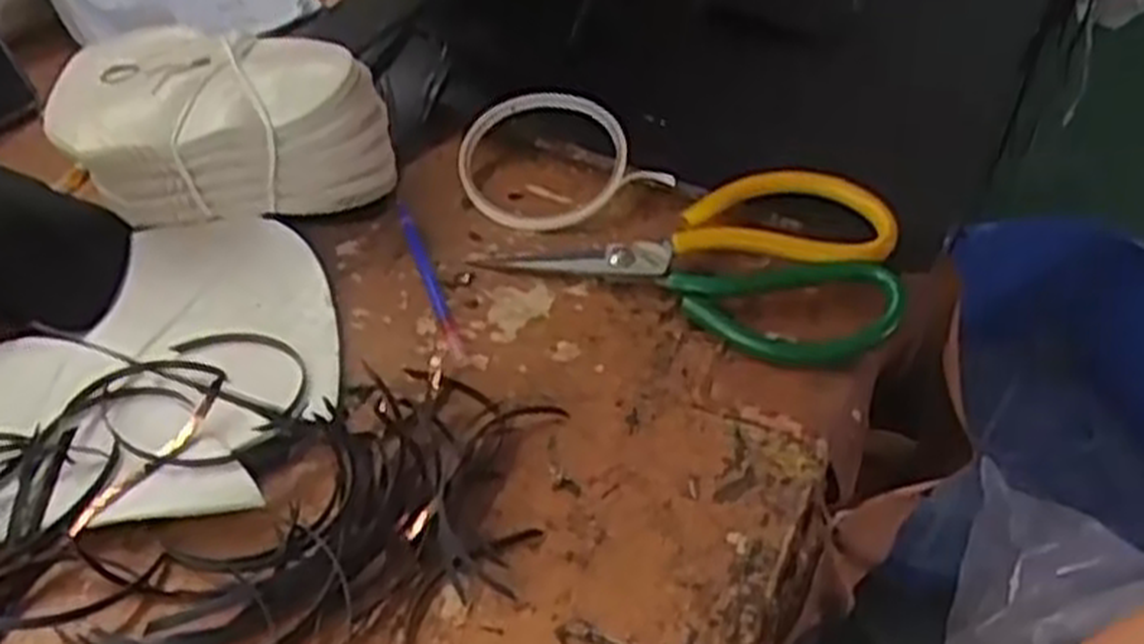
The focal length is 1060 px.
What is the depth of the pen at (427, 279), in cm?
48.9
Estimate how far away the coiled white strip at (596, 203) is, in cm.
54.1
